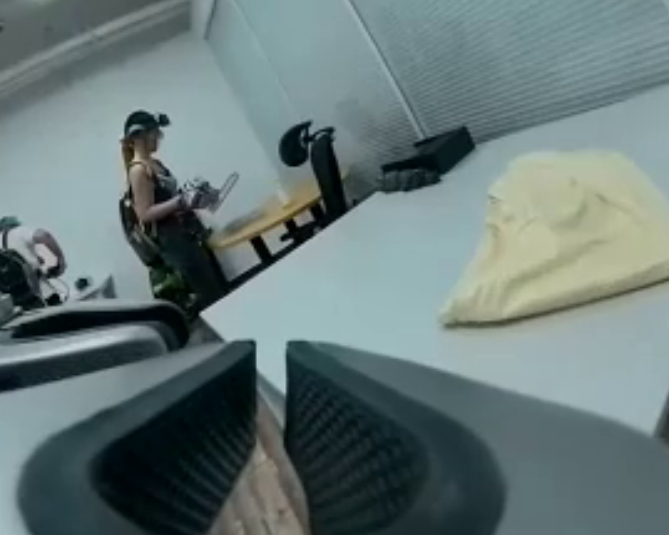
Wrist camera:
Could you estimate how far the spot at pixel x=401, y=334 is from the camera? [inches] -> Roughly 21.1 inches.
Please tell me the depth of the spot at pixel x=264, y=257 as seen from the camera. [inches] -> 87.4 inches or so.
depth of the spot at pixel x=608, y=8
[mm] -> 695 millimetres, roughly.
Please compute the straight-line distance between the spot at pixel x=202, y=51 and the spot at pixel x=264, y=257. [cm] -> That's roughly 226.3 centimetres.
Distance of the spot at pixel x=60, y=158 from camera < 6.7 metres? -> Yes.
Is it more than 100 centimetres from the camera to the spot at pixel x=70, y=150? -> Yes.
